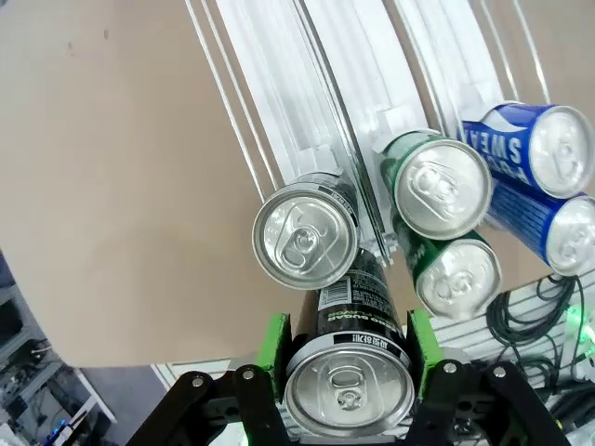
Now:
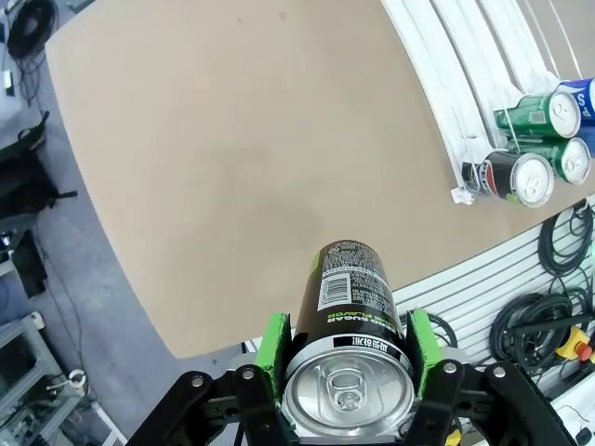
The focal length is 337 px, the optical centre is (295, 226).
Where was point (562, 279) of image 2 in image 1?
[518, 347]
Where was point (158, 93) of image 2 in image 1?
[18, 128]
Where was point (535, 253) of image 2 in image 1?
[482, 315]
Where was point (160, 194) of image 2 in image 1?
[28, 225]
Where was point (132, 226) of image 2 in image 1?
[16, 249]
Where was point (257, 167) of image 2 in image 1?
[89, 210]
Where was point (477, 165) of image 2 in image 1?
hidden
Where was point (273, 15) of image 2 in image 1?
[98, 35]
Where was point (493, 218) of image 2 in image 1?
hidden
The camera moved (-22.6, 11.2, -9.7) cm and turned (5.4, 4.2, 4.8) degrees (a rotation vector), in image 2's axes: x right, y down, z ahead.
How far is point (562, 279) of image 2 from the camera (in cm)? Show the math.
Same point in image 1: (518, 347)
Lens distortion: too large to triangulate
Depth by eye ≈ 59.9 cm
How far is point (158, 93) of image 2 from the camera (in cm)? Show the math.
Same point in image 1: (18, 128)
Lens distortion: too large to triangulate
Depth by eye ≈ 41.4 cm
